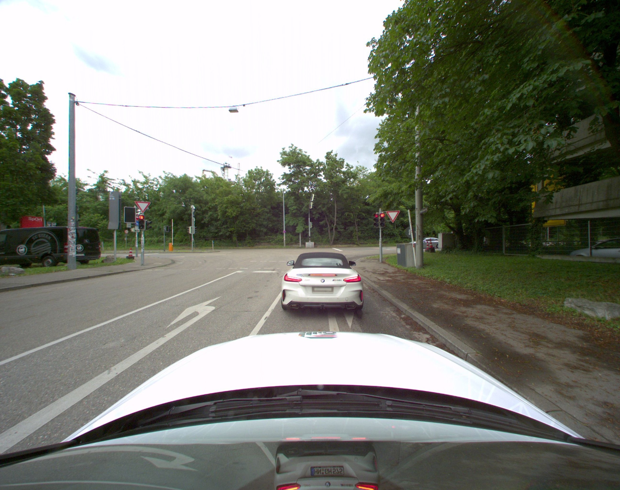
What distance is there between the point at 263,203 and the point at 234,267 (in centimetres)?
2856

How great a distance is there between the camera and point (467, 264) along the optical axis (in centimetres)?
1082

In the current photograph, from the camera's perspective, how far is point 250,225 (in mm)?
39281

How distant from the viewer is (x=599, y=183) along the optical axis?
31.9ft

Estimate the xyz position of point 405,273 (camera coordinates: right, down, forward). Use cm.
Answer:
(407, 129, 1035)

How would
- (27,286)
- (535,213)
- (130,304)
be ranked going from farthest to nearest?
(535,213) → (27,286) → (130,304)

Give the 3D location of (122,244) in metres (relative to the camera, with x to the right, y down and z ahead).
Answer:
(-33.73, 0.19, 40.72)

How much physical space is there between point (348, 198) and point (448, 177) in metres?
39.6

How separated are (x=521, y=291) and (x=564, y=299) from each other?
1360 millimetres

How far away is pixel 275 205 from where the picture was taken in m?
43.5

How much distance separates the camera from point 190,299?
637 cm

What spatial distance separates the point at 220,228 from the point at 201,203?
6.43 m

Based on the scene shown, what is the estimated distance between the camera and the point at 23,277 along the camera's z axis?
971 cm

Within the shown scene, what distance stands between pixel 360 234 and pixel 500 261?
30185 mm

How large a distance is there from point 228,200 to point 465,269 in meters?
35.5

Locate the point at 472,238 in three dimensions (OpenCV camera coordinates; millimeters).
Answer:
(13233, -433, 19376)

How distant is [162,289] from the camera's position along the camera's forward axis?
7828 millimetres

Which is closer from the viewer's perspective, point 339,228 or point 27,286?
point 27,286

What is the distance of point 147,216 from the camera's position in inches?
1739

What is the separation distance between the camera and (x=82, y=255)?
1363cm

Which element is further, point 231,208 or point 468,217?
point 231,208

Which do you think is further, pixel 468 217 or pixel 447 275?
pixel 468 217

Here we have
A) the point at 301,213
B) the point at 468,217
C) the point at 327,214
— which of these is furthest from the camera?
the point at 301,213
